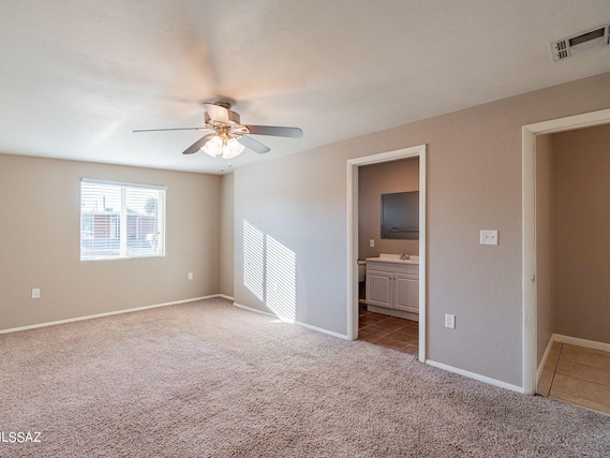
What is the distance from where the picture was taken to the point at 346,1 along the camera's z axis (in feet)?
4.99

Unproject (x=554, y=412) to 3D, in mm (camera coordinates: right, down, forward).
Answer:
(1788, 1317, 2393)

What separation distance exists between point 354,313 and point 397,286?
1166 mm

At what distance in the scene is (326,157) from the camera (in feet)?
13.5

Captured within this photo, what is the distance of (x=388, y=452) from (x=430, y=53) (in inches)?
94.9

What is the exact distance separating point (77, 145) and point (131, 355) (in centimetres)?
258

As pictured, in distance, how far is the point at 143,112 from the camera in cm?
279

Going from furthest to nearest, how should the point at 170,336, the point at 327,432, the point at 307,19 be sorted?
the point at 170,336
the point at 327,432
the point at 307,19

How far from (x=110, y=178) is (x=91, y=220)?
71cm

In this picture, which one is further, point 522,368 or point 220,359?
point 220,359

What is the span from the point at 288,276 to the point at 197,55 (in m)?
3.23

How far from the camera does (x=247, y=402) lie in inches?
96.0

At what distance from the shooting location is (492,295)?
2.81 metres

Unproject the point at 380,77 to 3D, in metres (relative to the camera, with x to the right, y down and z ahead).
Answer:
(0.52, -1.07, 2.30)

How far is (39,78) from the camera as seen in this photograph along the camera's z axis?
2135 millimetres

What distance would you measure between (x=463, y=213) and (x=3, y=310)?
18.5ft

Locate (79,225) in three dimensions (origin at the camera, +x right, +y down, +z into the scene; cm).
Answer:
(-337, -5, 465)

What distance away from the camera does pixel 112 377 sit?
2.83 metres

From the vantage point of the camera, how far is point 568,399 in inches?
102

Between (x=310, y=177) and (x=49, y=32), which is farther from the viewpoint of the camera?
(x=310, y=177)

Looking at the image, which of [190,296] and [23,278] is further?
[190,296]

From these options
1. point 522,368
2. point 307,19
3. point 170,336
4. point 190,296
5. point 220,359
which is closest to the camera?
point 307,19

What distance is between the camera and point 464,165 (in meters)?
2.97
